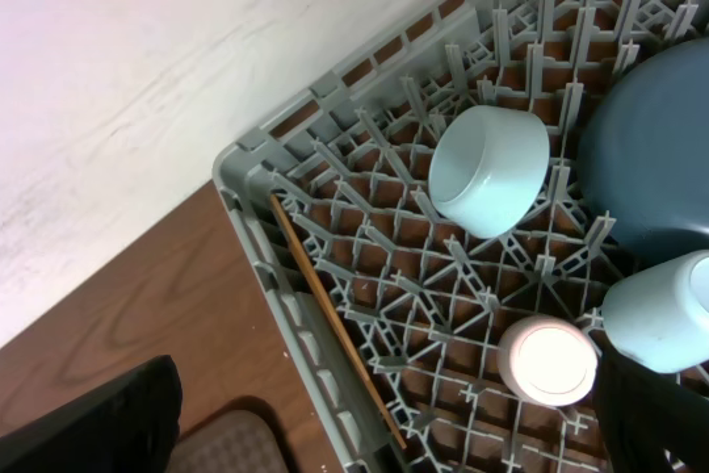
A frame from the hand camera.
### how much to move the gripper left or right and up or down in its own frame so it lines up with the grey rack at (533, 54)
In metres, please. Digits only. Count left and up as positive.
[-0.138, 0.060]

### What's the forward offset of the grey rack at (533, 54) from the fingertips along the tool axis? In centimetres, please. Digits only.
34.0

